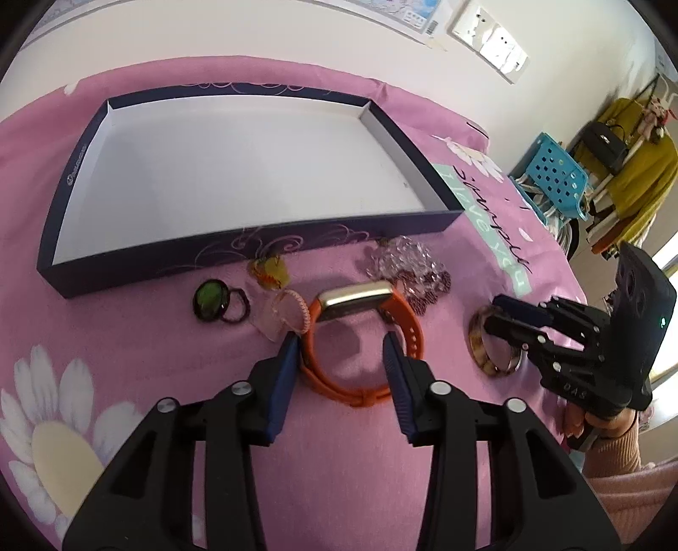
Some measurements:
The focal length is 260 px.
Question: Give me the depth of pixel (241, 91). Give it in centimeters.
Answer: roughly 19.5 cm

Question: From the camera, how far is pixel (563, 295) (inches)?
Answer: roughly 11.0 in

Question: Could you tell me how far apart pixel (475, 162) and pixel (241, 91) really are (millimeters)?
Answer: roughly 395 mm

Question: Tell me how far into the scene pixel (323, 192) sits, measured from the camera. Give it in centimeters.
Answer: roughly 19.0 cm

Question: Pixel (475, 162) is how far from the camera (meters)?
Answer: roughly 0.395 m

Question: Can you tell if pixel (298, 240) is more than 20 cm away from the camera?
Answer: no

